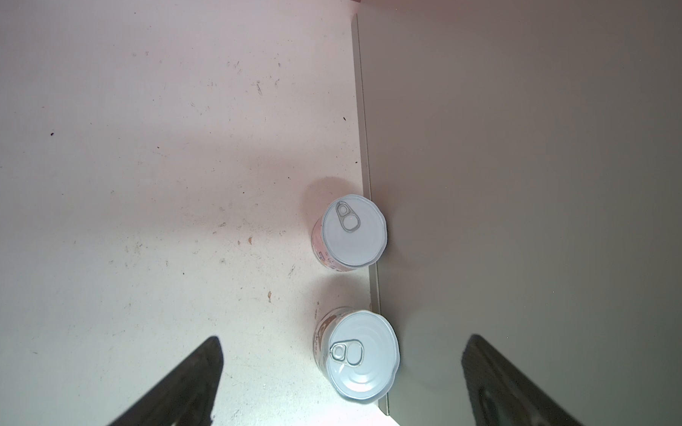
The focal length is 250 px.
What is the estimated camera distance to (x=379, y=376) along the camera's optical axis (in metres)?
0.241

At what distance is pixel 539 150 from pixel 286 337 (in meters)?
0.275

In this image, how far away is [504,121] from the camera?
0.168 metres

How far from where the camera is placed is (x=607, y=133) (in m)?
0.121

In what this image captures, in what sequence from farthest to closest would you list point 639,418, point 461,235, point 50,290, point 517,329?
1. point 50,290
2. point 461,235
3. point 517,329
4. point 639,418

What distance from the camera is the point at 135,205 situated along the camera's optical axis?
0.274 metres

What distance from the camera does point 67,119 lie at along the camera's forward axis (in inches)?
10.87

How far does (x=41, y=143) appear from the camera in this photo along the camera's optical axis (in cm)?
26.4

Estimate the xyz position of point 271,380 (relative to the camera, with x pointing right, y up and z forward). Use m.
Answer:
(-0.072, -0.163, 0.268)

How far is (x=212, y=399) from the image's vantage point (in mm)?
90

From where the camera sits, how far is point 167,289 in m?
0.263

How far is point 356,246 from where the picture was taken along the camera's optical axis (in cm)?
26.8

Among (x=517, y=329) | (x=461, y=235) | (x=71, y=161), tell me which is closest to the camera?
(x=517, y=329)

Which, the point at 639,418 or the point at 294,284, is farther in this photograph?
the point at 294,284

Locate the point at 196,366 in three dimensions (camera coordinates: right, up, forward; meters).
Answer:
(-0.045, -0.045, 0.080)

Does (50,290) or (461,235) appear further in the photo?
(50,290)

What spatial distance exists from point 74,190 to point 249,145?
18.0 centimetres

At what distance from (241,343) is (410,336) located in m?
0.175

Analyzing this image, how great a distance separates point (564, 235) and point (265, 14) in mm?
458

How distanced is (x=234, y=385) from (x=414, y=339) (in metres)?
0.185

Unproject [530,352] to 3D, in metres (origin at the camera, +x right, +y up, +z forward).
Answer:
(0.114, -0.078, 0.152)

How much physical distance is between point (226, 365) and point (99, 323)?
122 millimetres

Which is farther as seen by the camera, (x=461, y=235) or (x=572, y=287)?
(x=461, y=235)
